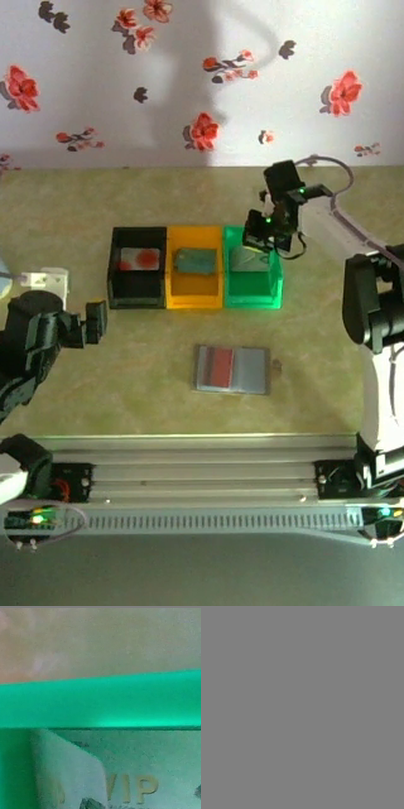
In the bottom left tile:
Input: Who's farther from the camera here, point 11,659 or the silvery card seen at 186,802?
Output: point 11,659
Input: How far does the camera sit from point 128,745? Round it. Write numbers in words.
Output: thirteen centimetres
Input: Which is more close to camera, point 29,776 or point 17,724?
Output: point 17,724
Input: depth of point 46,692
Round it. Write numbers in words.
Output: seven centimetres
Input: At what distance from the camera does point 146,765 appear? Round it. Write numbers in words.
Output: thirteen centimetres
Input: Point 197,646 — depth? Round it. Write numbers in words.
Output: fourteen centimetres
